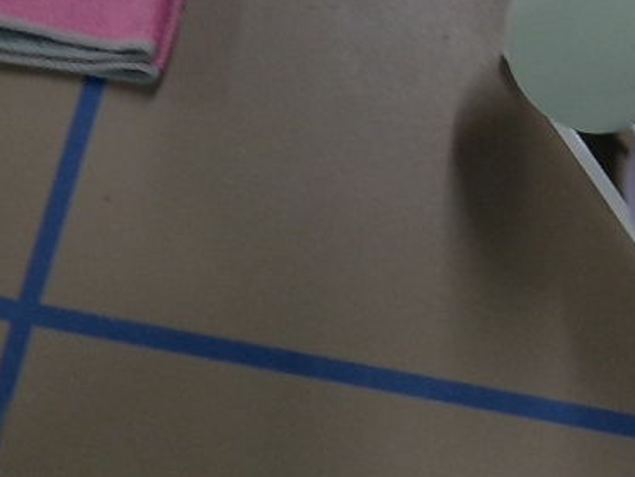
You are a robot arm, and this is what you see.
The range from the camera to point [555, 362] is 35.2 cm.
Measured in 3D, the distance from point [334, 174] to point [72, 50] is 13.2 cm.
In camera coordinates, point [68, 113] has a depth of 36.7 cm.
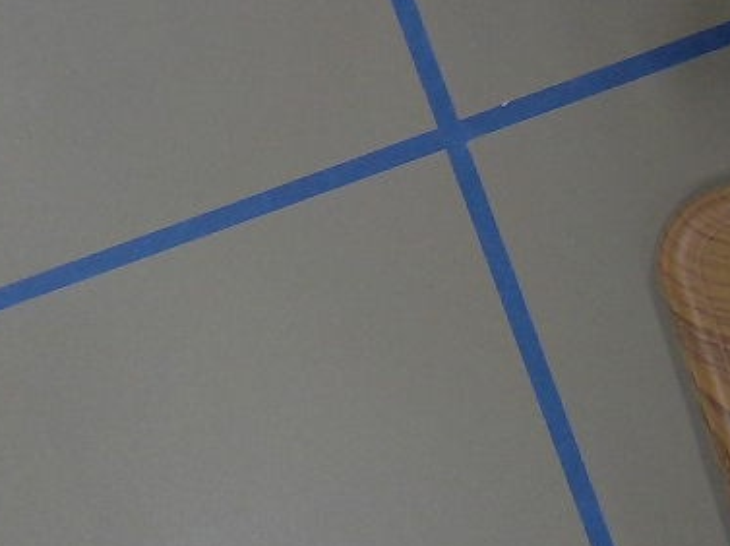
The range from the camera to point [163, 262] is 41.9 cm.
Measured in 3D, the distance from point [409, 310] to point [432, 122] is 8.6 cm.
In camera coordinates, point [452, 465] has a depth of 42.2 cm.
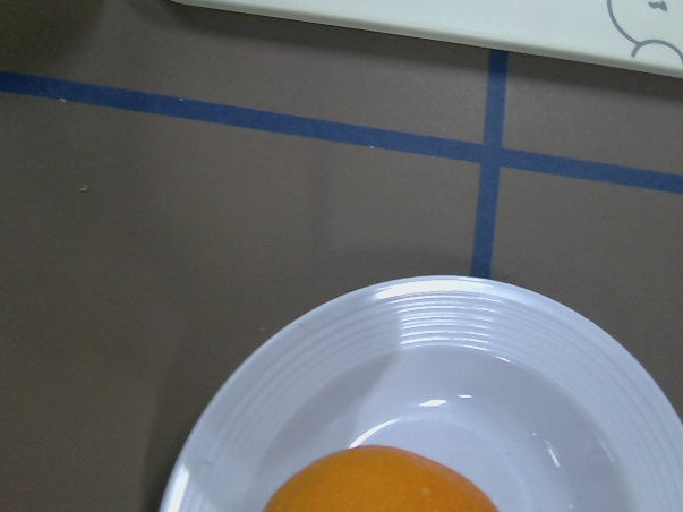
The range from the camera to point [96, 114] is 25.1 cm.
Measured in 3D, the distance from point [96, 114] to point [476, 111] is 18.6 cm.
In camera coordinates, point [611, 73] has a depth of 27.7 cm.
